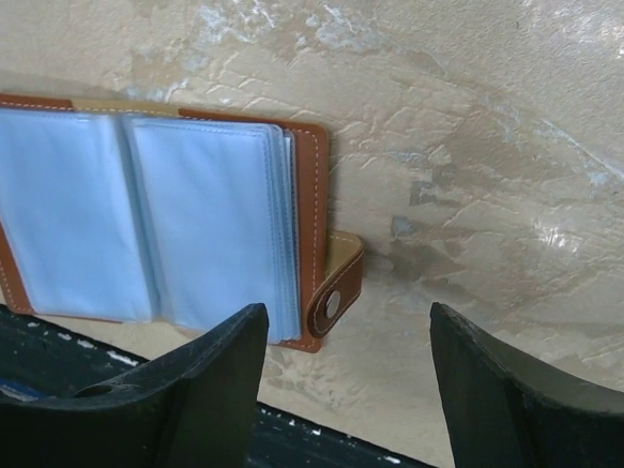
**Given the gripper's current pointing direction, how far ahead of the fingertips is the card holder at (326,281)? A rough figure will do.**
13 millimetres.

